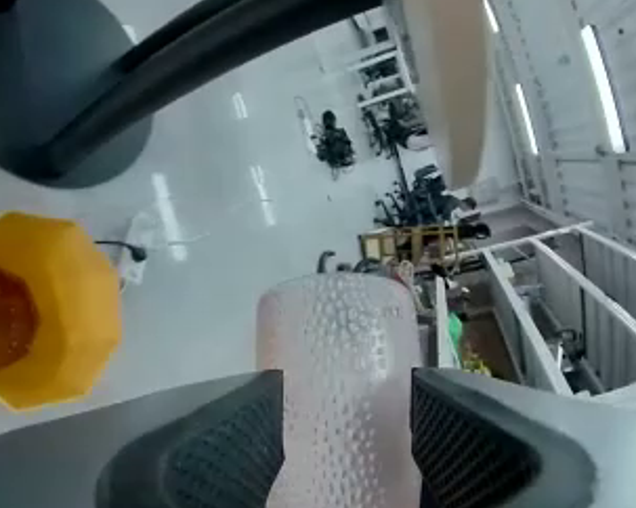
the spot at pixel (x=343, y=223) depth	92 in
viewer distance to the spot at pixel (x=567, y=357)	43 in
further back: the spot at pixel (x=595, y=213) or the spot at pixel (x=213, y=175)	the spot at pixel (x=595, y=213)
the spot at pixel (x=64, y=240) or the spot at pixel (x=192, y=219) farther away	the spot at pixel (x=192, y=219)
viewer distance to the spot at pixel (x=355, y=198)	111 in
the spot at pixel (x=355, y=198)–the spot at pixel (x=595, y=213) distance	147 in
